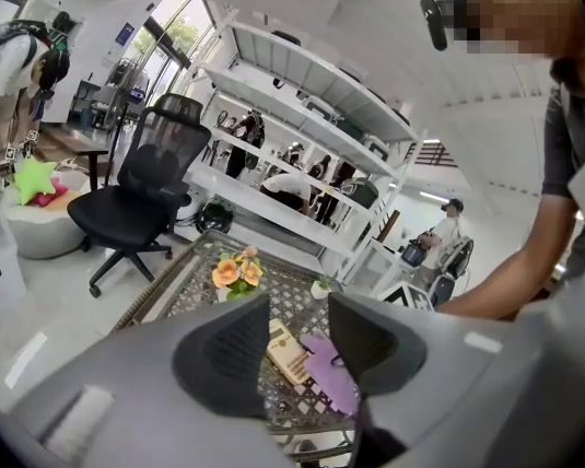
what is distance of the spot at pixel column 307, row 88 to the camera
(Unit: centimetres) approximately 131.0 cm
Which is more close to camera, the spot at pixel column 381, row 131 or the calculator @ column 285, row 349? the calculator @ column 285, row 349
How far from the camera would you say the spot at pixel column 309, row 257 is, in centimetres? approximately 211.9 cm
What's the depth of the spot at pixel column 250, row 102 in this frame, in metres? approximately 1.319 m
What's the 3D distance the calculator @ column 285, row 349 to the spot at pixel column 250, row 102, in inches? approximately 74.8 in
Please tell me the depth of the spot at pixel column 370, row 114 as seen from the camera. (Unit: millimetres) approximately 1234 mm
